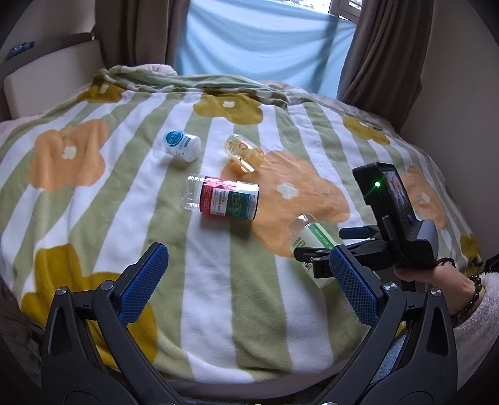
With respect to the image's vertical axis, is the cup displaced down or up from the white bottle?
down
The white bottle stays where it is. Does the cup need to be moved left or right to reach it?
left
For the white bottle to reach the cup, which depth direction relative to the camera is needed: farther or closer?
closer
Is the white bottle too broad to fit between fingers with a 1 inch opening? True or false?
true
